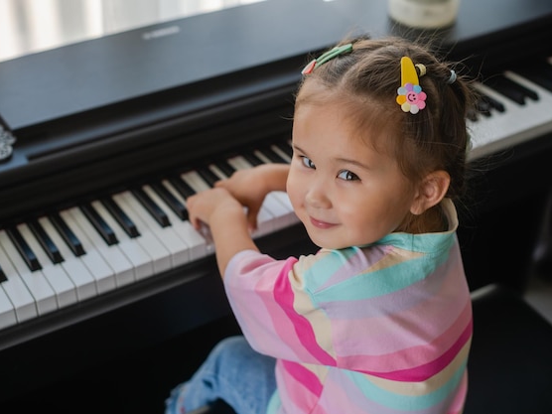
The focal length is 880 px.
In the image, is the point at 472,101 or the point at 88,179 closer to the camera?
the point at 472,101

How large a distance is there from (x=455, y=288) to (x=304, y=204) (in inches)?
9.3

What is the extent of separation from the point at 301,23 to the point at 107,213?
61 centimetres

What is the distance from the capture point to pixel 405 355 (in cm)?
111

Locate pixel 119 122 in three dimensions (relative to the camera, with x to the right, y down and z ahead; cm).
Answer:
(-27, -15, 153)

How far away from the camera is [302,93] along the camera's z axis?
1.11m

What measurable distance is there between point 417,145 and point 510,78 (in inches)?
38.4

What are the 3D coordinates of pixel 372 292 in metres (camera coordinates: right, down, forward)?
(0.12, 0.11, 1.08)

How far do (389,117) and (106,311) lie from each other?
23.0 inches

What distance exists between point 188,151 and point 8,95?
1.08 ft

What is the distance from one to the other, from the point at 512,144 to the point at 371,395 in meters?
0.78

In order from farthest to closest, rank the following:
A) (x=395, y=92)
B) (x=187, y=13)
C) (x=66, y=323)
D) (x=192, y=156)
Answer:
(x=187, y=13) > (x=192, y=156) > (x=66, y=323) > (x=395, y=92)

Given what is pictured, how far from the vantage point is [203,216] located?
1.43 meters

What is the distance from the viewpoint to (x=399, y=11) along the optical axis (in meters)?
1.85

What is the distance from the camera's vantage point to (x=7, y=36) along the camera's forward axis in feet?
5.78

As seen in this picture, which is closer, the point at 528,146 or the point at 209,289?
the point at 209,289

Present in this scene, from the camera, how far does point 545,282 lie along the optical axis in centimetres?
255

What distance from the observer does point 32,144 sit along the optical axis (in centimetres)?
147

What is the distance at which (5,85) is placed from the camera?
61.9 inches

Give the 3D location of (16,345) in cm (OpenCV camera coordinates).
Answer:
(-39, 21, 131)

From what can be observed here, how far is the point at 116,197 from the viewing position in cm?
153

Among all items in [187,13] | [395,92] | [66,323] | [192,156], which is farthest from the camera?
[187,13]

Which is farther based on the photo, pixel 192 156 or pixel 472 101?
pixel 192 156
